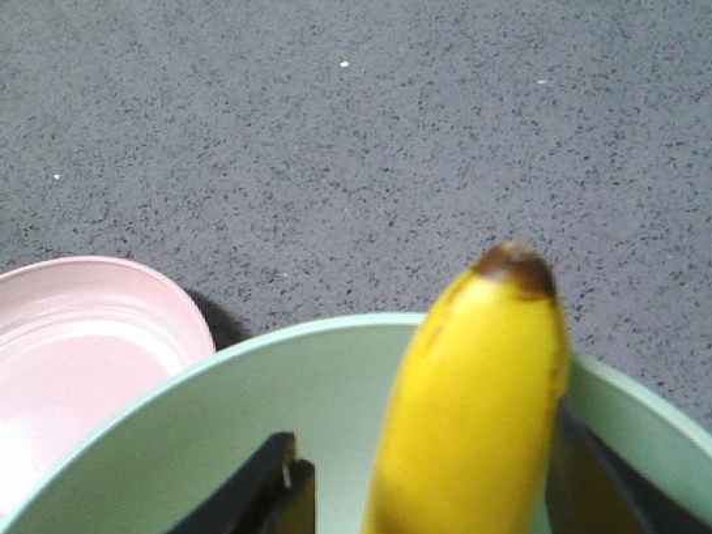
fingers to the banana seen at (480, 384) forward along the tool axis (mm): 17
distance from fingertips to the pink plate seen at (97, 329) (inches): 10
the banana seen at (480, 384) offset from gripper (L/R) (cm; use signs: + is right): +1
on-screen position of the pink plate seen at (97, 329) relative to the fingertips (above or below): above
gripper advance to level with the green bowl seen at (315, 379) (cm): 6
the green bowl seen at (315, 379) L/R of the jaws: left
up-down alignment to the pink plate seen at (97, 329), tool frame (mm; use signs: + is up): -52
